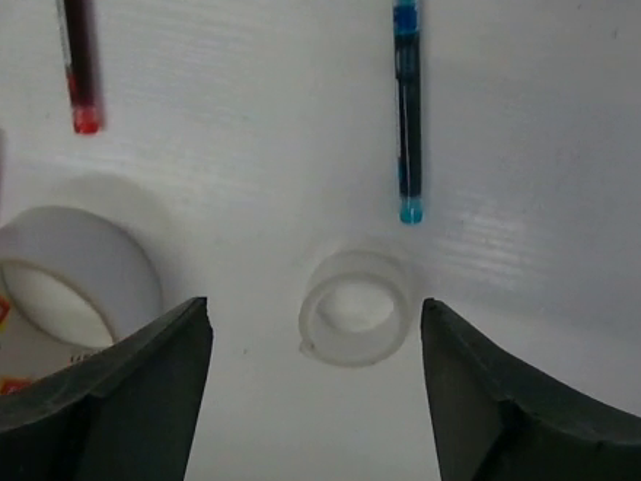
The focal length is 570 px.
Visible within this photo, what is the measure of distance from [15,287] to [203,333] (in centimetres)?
18.6

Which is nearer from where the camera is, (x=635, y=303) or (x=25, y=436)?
(x=25, y=436)

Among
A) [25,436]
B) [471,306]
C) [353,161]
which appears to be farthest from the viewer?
[471,306]

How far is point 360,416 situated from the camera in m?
0.30

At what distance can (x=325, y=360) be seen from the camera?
0.27 meters

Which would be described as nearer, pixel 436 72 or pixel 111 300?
pixel 436 72

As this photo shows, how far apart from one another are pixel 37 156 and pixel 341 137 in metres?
0.13

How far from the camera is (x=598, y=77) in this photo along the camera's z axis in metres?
0.21

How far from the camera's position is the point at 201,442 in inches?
12.66

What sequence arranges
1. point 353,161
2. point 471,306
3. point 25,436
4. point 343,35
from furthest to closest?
point 471,306 > point 353,161 > point 343,35 > point 25,436

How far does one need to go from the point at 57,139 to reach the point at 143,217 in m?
0.05

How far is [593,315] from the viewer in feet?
0.84

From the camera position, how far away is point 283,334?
0.28 meters

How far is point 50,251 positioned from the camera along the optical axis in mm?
231

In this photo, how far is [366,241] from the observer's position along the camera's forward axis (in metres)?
0.25

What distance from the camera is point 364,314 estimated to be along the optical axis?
268mm

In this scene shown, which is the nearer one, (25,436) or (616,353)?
(25,436)

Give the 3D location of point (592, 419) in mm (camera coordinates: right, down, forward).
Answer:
(35, 23, 72)

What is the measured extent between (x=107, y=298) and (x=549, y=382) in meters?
0.19

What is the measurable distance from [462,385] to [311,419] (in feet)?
0.73

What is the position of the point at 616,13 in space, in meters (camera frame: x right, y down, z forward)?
(0.106, -0.081, 0.199)

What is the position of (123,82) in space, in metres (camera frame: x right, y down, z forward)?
(-0.079, -0.063, 0.230)

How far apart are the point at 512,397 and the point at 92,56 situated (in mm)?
209
